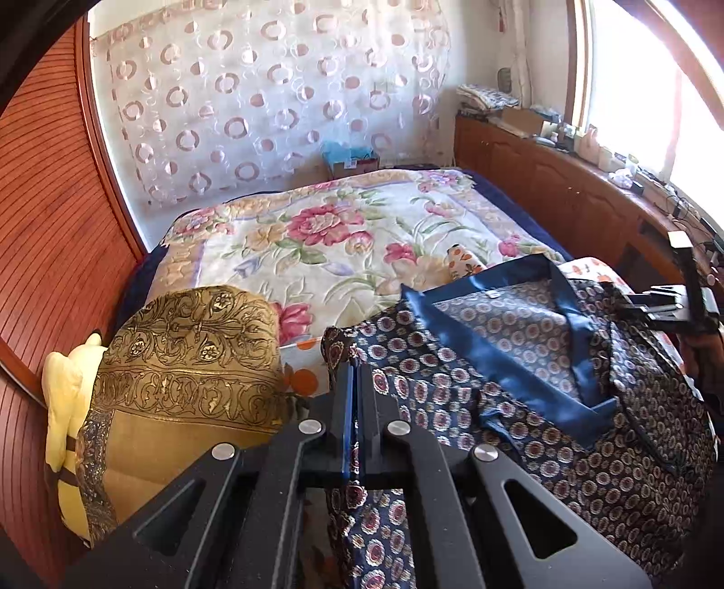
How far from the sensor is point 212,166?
4.684 ft

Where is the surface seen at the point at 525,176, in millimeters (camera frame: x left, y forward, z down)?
(-975, 1259, -739)

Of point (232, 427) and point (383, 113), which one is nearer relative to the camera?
point (232, 427)

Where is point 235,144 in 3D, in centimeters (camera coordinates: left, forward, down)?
(72.7, 138.0, -97.5)

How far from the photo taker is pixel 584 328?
22.3cm

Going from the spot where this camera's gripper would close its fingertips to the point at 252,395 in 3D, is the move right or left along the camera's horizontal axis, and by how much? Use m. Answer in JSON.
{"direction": "left", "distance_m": 0.066}

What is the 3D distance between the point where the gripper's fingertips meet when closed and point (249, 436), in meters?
0.076

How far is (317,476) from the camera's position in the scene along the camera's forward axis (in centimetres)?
6.4

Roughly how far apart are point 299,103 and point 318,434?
1.799 meters

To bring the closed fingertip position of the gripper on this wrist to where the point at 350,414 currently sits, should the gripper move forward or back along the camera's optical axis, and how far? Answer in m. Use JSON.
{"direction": "back", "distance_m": 0.042}

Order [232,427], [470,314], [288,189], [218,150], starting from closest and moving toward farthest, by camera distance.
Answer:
[232,427], [470,314], [218,150], [288,189]

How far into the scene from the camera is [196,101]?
1.096 m

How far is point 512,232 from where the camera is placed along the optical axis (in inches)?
33.22

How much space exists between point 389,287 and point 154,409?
0.576 meters

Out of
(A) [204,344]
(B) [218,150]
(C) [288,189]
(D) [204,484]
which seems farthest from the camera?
(C) [288,189]

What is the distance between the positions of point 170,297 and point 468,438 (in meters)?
0.257

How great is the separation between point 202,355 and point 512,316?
28.0 cm

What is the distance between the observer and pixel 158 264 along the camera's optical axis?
0.706m

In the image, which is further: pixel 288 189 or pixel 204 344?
pixel 288 189

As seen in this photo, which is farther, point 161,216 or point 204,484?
point 161,216

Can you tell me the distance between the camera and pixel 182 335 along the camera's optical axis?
178mm

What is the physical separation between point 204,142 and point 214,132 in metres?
0.089

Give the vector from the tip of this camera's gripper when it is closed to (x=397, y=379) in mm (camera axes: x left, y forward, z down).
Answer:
(-34, 84, 25)

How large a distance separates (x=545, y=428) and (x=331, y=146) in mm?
1804

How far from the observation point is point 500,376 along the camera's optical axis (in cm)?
21.4

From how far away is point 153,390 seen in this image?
14.6 cm

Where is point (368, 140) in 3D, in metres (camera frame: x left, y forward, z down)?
(-0.084, 1.595, -1.069)
